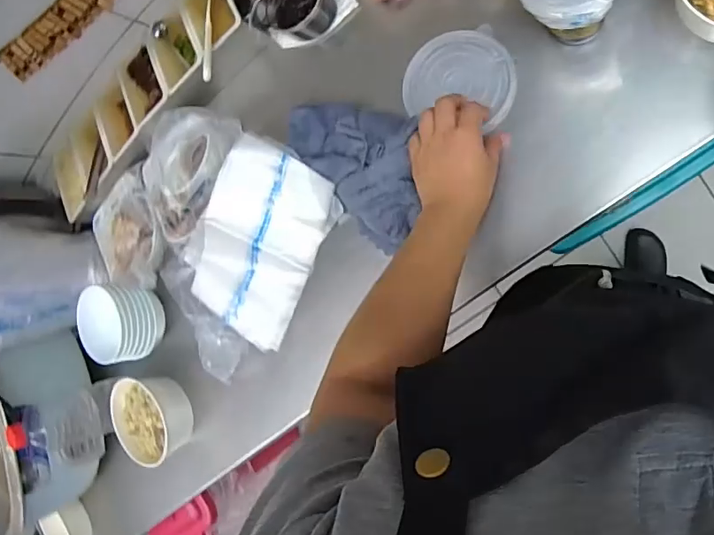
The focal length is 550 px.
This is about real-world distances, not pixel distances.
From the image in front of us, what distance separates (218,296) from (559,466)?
2.102ft

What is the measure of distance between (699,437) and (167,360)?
804 mm

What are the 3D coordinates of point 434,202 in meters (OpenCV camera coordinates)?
(0.075, -0.063, 0.530)

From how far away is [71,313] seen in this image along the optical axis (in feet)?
2.53

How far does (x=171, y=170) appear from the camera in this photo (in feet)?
2.33

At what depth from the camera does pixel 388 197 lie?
2.042 feet

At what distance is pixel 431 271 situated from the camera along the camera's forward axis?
475mm

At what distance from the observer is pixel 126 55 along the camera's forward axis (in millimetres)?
738

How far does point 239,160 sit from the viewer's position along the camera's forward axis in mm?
699

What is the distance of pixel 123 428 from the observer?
80.5 centimetres

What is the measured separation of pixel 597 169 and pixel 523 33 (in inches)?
8.60

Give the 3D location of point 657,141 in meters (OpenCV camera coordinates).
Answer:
(0.340, -0.153, 0.550)

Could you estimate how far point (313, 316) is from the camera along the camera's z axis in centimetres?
73.2

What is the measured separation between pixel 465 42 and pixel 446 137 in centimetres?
15.1

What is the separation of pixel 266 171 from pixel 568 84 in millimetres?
396

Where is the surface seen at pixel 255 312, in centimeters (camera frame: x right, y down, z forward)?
(-14.5, 6.0, 75.3)

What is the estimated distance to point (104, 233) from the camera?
33.04 inches
